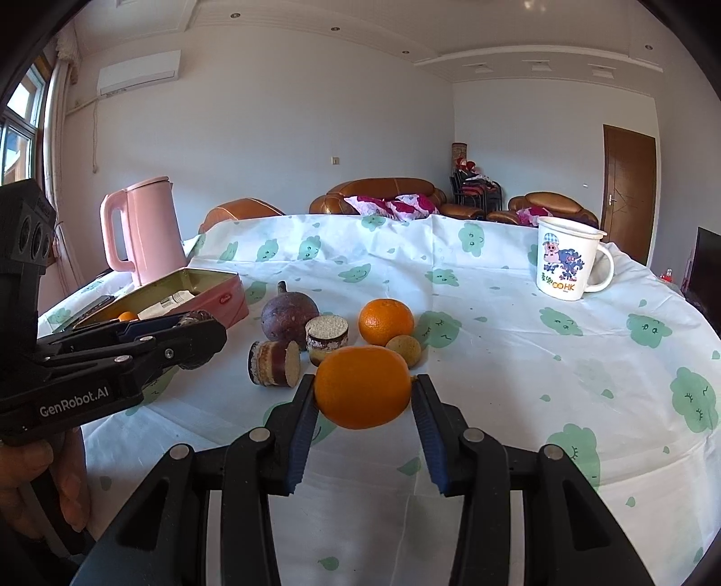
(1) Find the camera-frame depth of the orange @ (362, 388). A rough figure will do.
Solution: Around 10cm
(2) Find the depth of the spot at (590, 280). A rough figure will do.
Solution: Around 29cm
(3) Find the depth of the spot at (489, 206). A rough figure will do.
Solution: Around 364cm
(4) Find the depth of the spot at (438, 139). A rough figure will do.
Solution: Around 375cm
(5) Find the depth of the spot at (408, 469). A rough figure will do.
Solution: Around 13cm
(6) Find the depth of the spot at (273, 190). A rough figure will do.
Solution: Around 248cm
